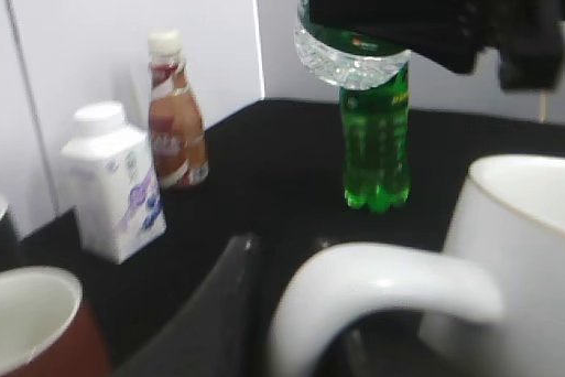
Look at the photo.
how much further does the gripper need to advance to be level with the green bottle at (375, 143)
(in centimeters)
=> ~34 cm
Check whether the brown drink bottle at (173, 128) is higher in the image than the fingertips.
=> yes
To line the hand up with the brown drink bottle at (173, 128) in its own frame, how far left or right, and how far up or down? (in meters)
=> left: 0.10 m, down: 0.12 m
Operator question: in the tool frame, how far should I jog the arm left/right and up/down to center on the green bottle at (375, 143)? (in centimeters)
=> right: 9 cm, down: 11 cm
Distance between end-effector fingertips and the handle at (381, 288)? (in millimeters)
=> ~46 mm
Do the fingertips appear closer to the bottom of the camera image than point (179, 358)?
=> no
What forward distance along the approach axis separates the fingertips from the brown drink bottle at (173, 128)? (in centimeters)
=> ~41 cm
